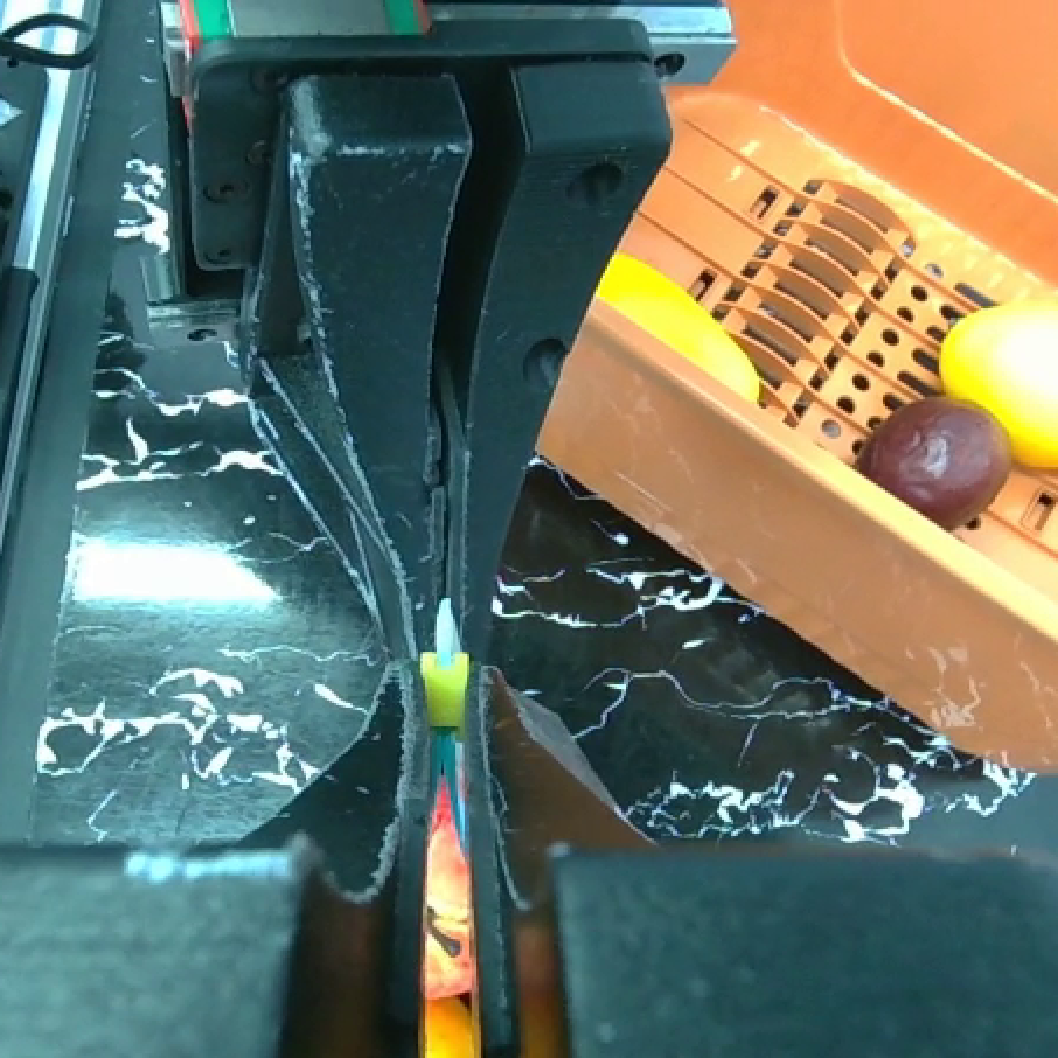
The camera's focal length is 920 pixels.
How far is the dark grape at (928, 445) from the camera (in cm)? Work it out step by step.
Physical span ≈ 5.4 cm
Endpoints: (887, 418), (998, 492)
Apparent span = √((998 - 887)² + (492 - 418)²) = 133 px
Depth = focal length · physical span / apparent span = 920 · 5.4 / 133 = 37.4 cm
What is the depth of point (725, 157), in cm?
47.5
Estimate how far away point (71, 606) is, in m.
0.412
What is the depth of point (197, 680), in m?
0.406
